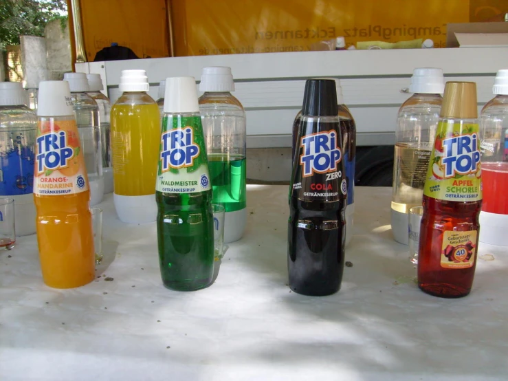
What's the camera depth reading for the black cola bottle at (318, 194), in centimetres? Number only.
83.0
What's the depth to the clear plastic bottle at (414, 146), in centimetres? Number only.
106.9
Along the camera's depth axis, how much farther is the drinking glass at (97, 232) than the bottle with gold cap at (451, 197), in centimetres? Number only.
13.5
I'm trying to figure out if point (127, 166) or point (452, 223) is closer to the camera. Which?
point (452, 223)
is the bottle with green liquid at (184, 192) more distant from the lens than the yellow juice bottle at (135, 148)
nope
